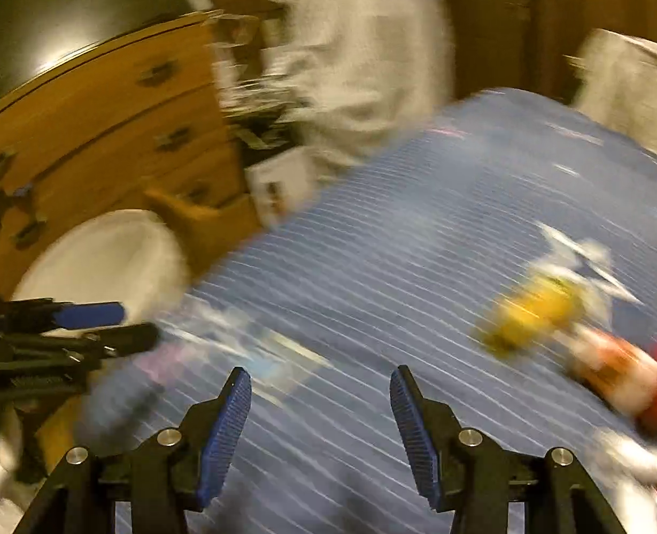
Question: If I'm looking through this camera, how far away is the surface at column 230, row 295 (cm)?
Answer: around 30.1 cm

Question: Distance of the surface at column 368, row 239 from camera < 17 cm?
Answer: no

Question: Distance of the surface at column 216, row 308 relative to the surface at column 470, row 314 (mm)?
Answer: around 228 mm

